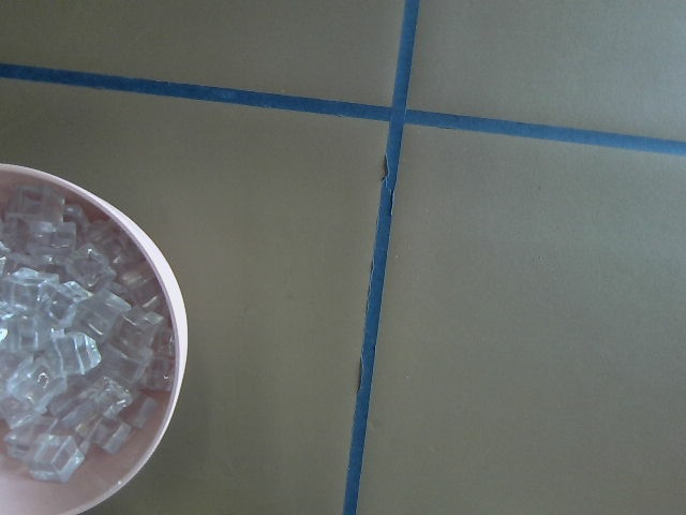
Q1. How distant is the large pink bowl at (178, 323) from point (95, 439), in meters? Digits only.
A1. 0.110

Q2. How much is the distance from point (165, 115) to point (202, 109), in meters? Digits only.
A2. 0.026

Q3. Measure point (32, 376) to point (162, 451), straight line. [meters] Digits only.
A3. 0.115

